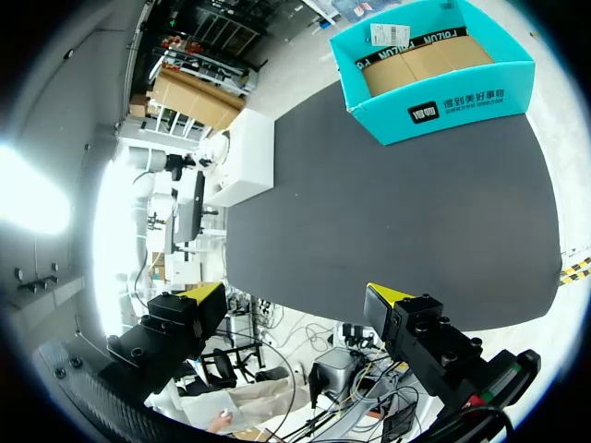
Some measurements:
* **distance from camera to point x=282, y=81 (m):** 2.259
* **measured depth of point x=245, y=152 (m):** 0.613
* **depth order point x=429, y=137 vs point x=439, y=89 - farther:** point x=429, y=137
